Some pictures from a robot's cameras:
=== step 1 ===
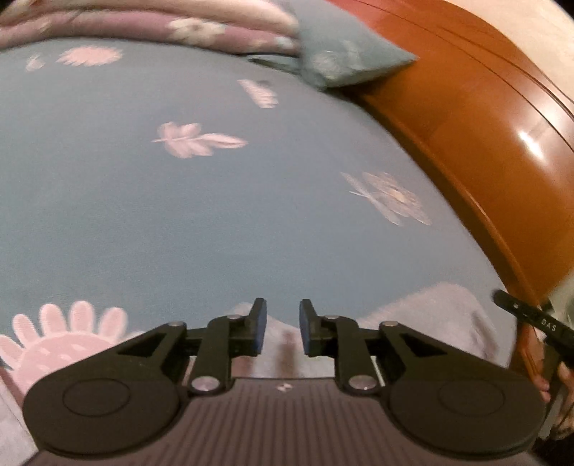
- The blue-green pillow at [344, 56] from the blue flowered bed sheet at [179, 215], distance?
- Straight line: 0.771 m.
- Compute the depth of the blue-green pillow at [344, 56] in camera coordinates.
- It's about 0.679 m away.
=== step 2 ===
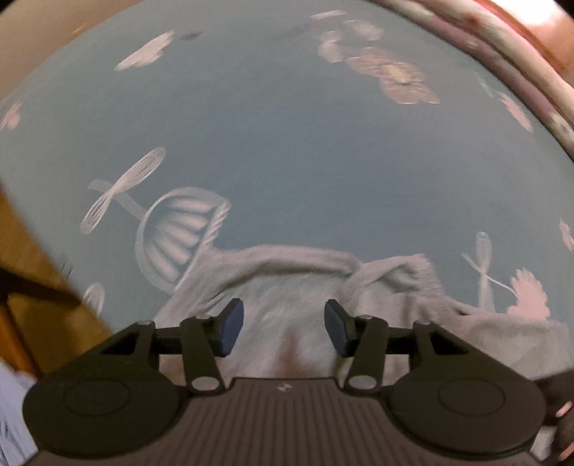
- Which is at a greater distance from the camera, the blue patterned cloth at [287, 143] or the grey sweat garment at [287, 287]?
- Probably the blue patterned cloth.
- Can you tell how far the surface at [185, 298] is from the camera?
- It's roughly 0.201 m from the lens.
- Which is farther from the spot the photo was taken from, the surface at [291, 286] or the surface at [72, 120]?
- The farther one is the surface at [72, 120].
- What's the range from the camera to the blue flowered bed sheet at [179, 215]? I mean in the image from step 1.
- Approximately 0.231 m.
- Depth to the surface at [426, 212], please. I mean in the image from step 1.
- It's 0.531 m away.
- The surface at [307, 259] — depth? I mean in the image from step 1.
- 0.272 m or so.
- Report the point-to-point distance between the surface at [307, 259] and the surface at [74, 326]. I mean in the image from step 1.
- I'd say 0.219 m.
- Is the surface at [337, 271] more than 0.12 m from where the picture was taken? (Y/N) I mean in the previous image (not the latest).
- Y
